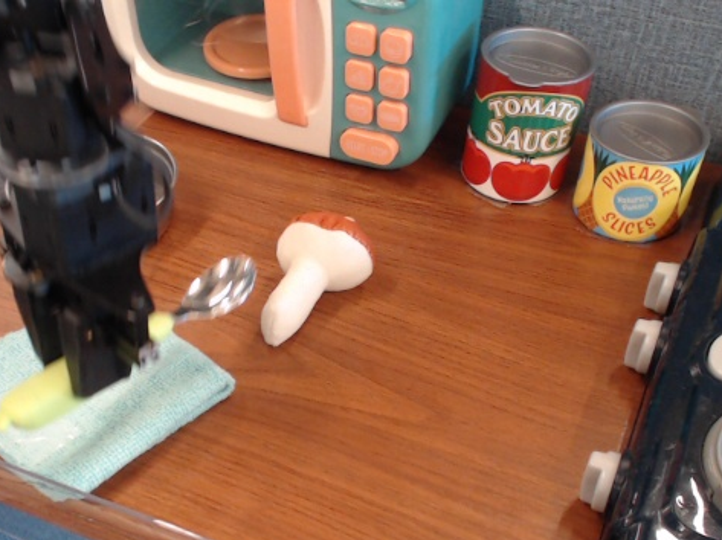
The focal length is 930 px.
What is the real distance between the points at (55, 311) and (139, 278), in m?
0.063
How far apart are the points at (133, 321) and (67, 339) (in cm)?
4.0
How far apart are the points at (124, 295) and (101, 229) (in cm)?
2.9
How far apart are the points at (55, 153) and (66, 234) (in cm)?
3.3
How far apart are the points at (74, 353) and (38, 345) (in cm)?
3.8
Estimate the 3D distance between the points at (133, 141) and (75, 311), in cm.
7.1
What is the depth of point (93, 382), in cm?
39.1
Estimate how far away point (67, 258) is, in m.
0.358
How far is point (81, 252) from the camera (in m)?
0.361
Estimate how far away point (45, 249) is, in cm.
36.0
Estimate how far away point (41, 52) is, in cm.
32.7
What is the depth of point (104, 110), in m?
0.331
